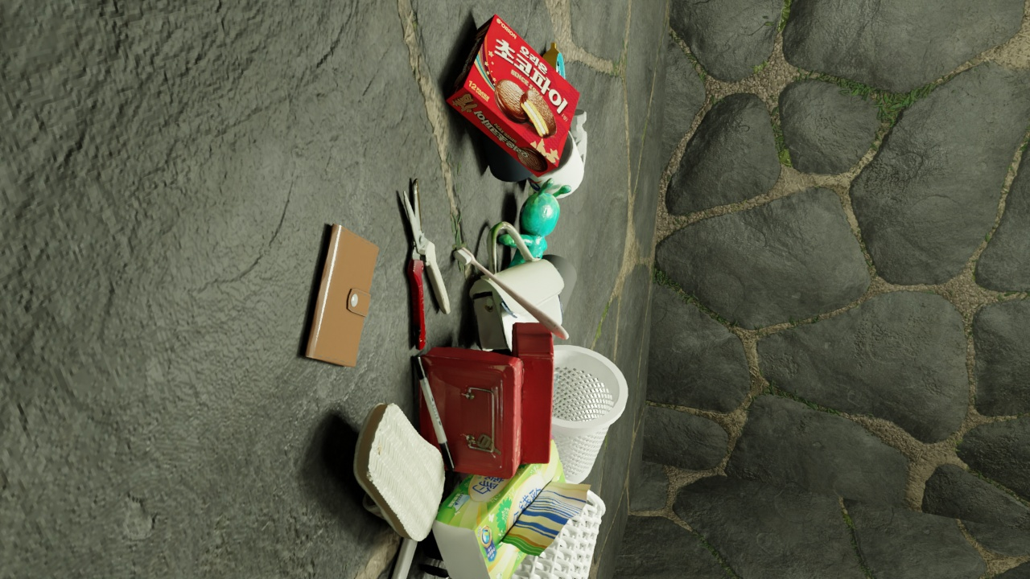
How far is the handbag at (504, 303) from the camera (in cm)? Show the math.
Opposite edges: (503, 221), (503, 350)
True span parallel to the image plane ≈ 18.3 cm
Apparent span = 350 − 221 = 129 px
Focal length ≈ 740 px
Distance from the camera = focal length × true span ÷ apparent span = 740 × 18.3 ÷ 129 = 105.0 cm
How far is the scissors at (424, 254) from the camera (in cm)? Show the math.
Opposite edges: (411, 180), (426, 345)
True span parallel to the image plane ≈ 18.8 cm
Apparent span = √((426 − 411)² + (345 − 180)²) = 166 px
Distance from the camera = focal length × true span ÷ apparent span = 740 × 18.8 ÷ 166 = 83.8 cm
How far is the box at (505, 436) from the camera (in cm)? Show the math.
Opposite edges: (549, 365), (458, 471)
True span parallel to the image plane ≈ 20.4 cm
Apparent span = √((549 − 458)² + (471 − 365)²) = 140 px
Distance from the camera = focal length × true span ÷ apparent span = 740 × 20.4 ÷ 140 = 107.8 cm
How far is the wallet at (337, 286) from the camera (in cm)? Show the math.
Opposite edges: (357, 234), (329, 363)
True span parallel to the image plane ≈ 12.2 cm
Apparent span = √((357 − 329)² + (363 − 234)²) = 132 px
Distance from the camera = focal length × true span ÷ apparent span = 740 × 12.2 ÷ 132 = 68.4 cm
